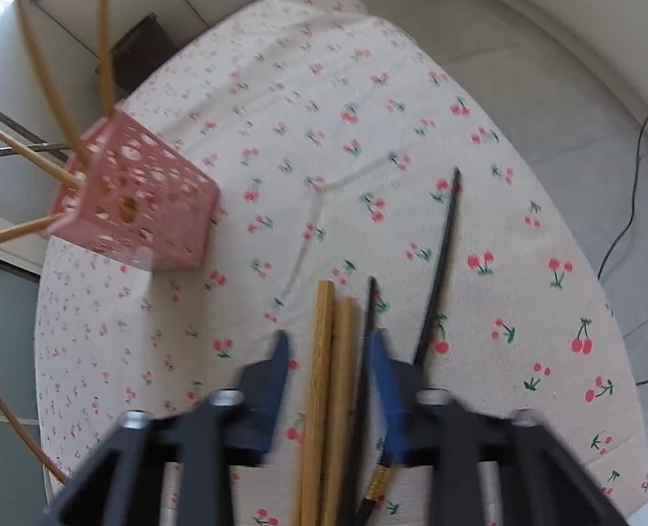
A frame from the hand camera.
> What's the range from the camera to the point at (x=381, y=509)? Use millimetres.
117 millimetres
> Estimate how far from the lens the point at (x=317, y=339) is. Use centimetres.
14.8 centimetres
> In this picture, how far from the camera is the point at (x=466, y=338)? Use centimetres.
13.1 centimetres
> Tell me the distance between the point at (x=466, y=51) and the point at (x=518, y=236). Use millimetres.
608 millimetres
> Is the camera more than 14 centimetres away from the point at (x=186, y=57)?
yes
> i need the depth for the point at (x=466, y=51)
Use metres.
0.497 metres
